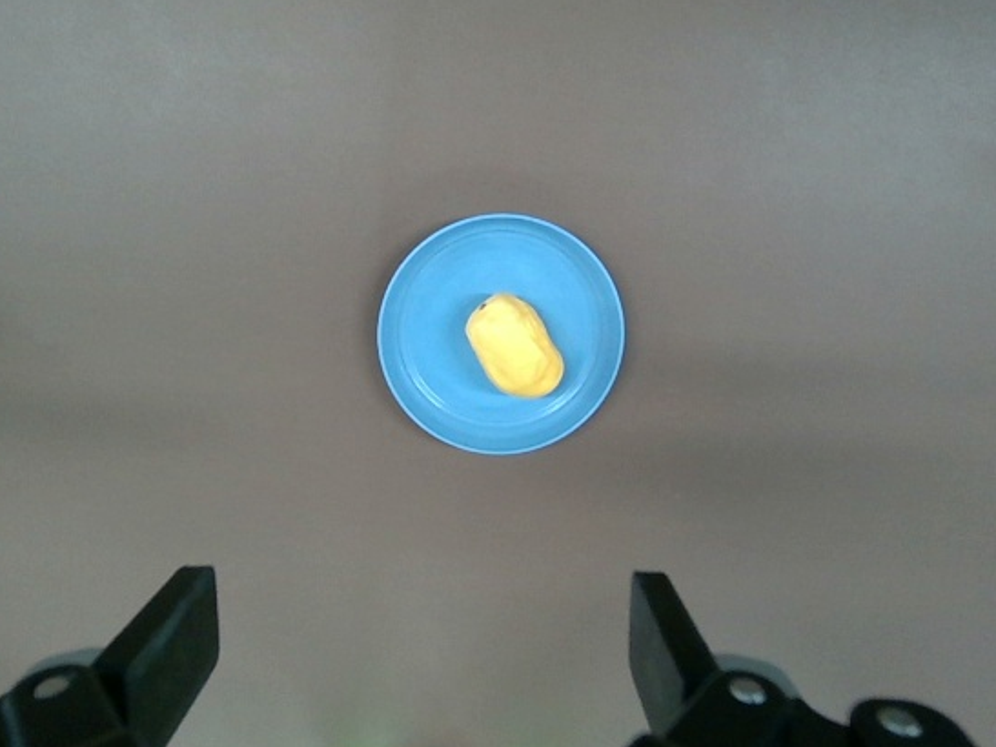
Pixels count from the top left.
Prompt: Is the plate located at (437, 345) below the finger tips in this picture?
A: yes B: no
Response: B

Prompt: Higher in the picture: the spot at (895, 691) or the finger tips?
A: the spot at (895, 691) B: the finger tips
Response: B

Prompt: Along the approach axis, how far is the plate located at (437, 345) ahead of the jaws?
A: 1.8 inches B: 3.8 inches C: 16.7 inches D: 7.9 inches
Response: C

